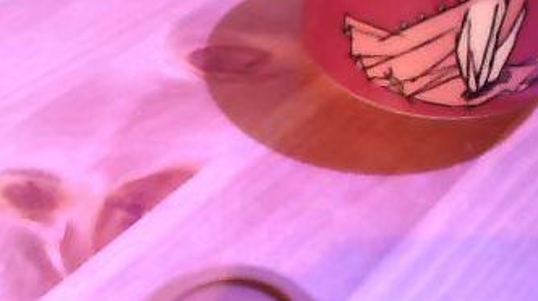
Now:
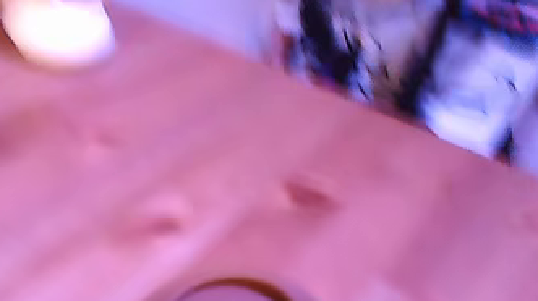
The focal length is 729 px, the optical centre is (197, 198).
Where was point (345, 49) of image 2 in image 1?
out of view
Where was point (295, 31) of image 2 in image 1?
out of view
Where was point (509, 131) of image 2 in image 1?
out of view
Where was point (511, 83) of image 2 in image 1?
out of view
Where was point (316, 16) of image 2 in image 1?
out of view
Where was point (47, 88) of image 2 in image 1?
out of view
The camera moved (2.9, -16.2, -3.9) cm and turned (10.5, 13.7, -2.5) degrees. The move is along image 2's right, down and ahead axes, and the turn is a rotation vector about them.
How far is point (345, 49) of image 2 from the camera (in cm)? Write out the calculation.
Match in image 1: out of view, so can't triangulate
Depth by eye ≈ 133.4 cm
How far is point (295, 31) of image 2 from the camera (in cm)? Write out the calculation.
Match in image 1: out of view, so can't triangulate
Depth by eye ≈ 130.5 cm
